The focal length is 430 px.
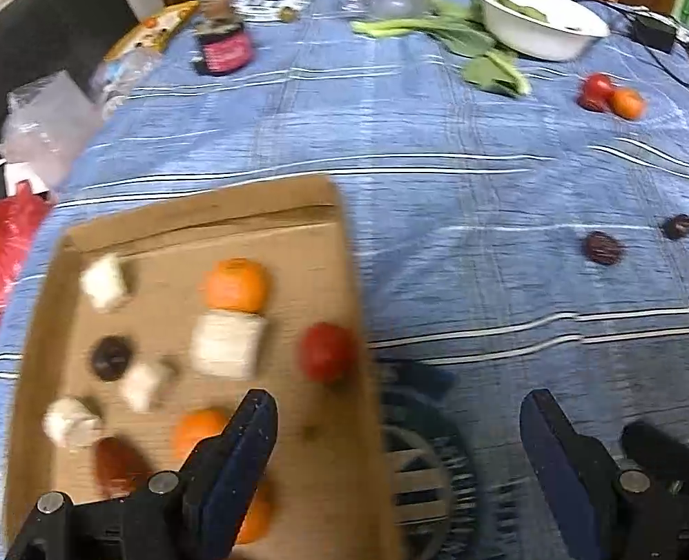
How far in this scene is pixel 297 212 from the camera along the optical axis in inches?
10.61

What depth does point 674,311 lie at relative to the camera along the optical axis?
0.21 m

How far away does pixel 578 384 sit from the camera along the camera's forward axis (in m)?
0.20

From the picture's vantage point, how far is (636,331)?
8.36 inches

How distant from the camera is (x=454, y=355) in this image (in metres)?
0.22

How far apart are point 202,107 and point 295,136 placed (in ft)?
0.41

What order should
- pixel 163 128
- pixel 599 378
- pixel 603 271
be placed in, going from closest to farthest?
pixel 599 378, pixel 603 271, pixel 163 128

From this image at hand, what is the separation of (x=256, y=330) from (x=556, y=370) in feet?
0.53

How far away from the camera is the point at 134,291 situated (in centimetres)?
26.4

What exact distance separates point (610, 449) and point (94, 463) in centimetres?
27.2

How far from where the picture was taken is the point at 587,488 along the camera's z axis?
66 millimetres

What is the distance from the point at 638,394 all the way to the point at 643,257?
4.06 inches

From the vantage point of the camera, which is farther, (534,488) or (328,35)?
(328,35)

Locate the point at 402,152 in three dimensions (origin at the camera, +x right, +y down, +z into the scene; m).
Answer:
(0.042, -0.096, 0.309)

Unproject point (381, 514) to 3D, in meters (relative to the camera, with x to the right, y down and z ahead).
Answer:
(0.014, 0.106, 0.171)

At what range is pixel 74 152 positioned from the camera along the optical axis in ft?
2.05

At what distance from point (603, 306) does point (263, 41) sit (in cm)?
45.4

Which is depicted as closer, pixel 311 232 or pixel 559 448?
pixel 559 448

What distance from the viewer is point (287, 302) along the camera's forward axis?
0.25m

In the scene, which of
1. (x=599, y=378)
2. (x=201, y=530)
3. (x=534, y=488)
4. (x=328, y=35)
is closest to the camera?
(x=201, y=530)

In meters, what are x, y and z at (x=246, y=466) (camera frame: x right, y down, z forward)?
(-0.024, 0.044, 0.092)

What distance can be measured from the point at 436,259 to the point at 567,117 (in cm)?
20.5

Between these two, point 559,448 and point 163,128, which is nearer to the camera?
point 559,448
